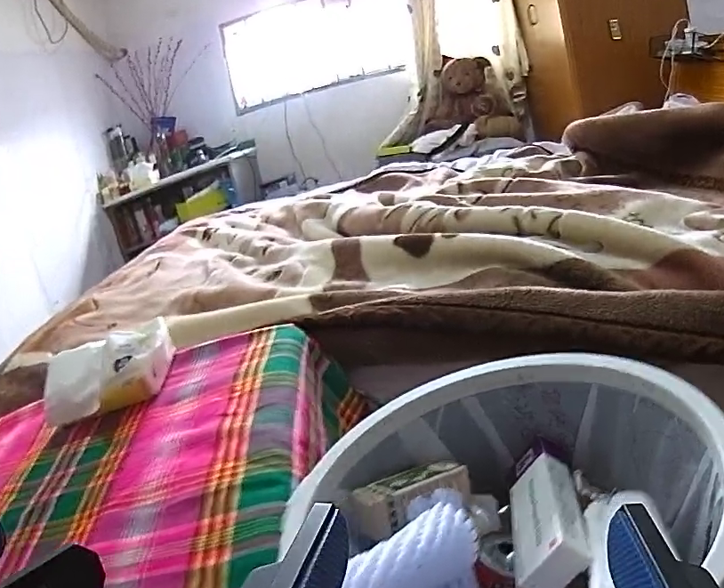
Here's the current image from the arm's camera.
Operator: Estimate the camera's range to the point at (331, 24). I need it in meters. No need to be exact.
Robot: around 2.59 meters
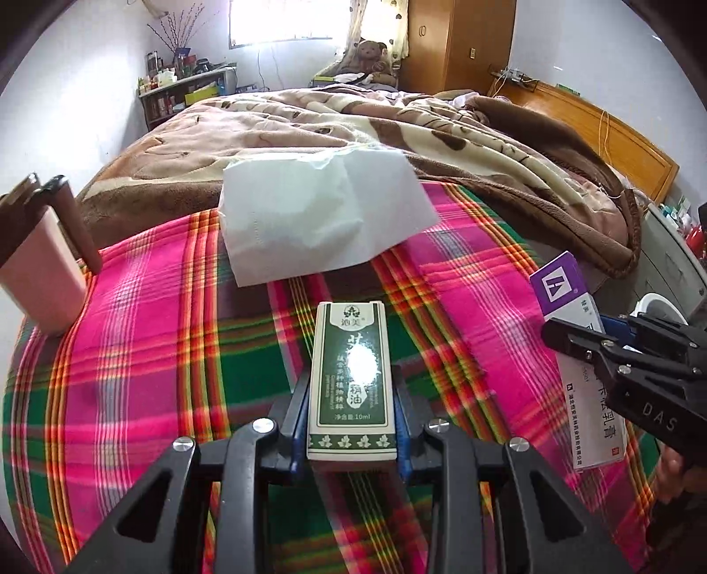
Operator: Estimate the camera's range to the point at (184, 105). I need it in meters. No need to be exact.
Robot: around 1.32 meters
